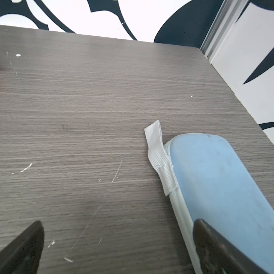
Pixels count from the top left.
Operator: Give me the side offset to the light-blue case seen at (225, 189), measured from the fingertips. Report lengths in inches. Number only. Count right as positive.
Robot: +3.7
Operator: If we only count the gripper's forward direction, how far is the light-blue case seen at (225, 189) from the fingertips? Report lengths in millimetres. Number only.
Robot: 38
